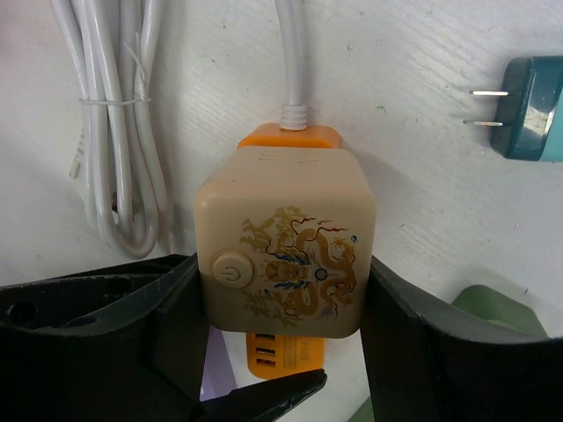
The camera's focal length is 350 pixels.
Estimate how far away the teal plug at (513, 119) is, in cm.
15.0
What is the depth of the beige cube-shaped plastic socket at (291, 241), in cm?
10.7
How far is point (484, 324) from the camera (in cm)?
7.6
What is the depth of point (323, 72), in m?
0.171
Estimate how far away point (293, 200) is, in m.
0.101
